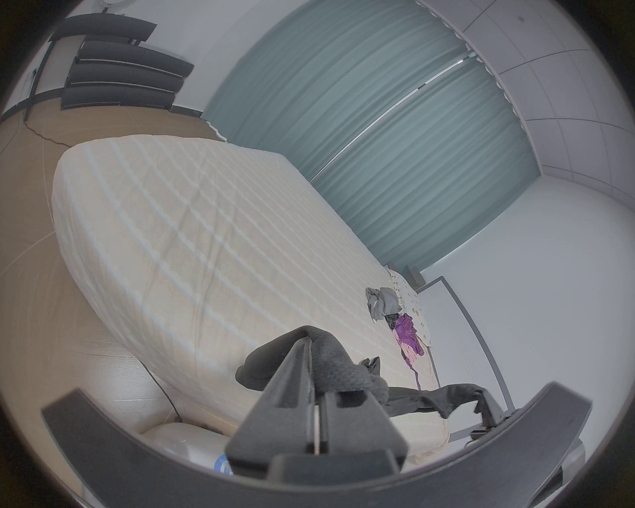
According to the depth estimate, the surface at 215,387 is 22 cm from the camera.
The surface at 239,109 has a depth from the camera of 146 cm.
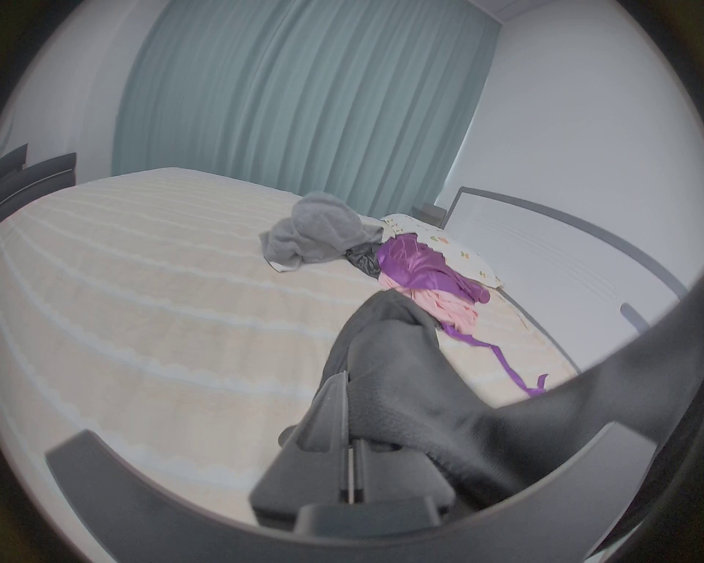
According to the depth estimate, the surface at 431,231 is 80 cm from the camera.
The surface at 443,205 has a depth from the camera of 136 cm.
